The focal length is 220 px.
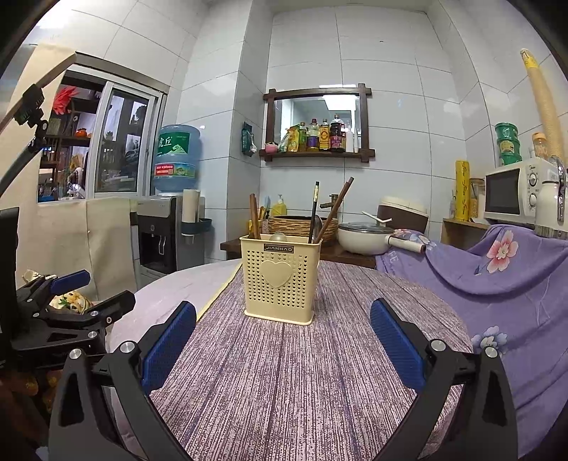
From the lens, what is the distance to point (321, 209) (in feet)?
4.609

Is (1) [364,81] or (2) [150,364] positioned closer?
(2) [150,364]

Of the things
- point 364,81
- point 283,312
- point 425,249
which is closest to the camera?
point 283,312

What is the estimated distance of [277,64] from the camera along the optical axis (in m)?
1.335

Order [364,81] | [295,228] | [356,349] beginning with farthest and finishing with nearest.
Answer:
[364,81] → [295,228] → [356,349]

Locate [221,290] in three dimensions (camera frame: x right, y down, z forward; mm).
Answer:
(-157, 128, 523)

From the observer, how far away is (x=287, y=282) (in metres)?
0.375

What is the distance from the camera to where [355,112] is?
48.93 inches

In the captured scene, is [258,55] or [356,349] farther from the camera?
[258,55]

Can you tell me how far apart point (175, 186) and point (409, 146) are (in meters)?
1.441

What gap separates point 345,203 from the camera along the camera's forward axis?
4.432ft

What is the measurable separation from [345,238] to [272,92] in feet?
3.978

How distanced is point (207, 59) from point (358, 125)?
1.186 metres

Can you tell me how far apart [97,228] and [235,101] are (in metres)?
1.055

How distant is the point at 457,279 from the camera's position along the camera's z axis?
59.6cm

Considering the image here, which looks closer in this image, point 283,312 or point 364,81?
point 283,312

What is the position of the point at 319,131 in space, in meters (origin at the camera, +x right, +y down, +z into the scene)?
(0.226, -0.690, 1.260)

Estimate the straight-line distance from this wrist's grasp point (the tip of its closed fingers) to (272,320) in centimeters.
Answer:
28.8

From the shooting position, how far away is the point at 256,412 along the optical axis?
0.179m

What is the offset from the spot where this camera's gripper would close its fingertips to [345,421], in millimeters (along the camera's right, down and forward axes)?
(64, 156, 34)

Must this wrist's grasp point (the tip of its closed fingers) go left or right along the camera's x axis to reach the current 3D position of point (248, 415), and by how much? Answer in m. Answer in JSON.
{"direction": "left", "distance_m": 0.039}

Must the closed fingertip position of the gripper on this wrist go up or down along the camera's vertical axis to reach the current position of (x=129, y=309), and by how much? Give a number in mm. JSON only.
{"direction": "down", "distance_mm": 23}

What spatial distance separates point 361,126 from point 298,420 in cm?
147.5

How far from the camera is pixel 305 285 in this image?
36.7 centimetres

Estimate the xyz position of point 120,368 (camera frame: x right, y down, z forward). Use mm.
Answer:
(-58, 46, 51)

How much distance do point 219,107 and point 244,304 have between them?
118.9cm

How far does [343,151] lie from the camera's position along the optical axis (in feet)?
3.982
